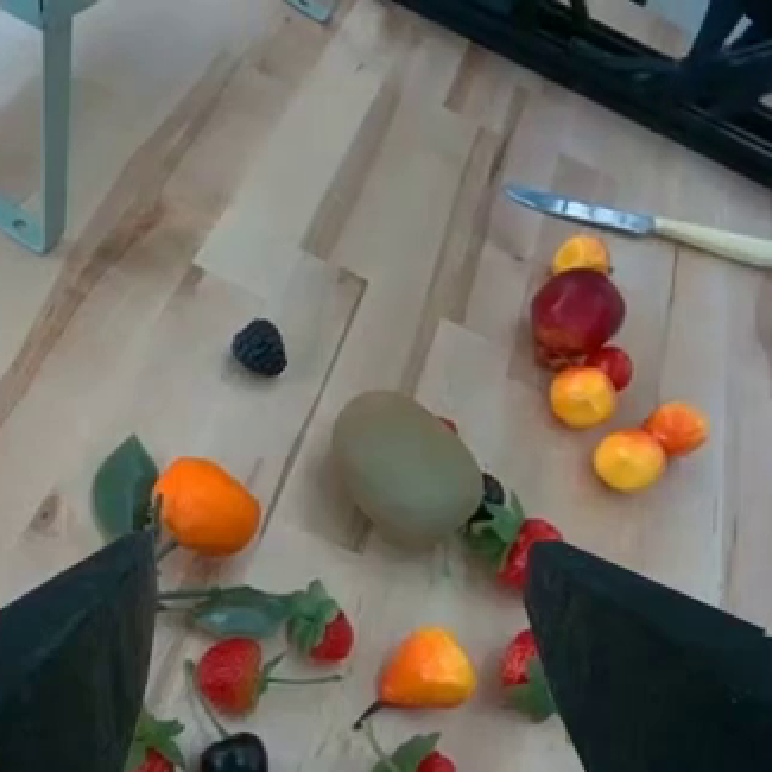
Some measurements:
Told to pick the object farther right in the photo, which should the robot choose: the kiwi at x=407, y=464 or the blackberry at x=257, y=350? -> The kiwi.
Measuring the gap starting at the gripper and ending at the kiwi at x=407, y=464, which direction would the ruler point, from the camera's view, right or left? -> Right.
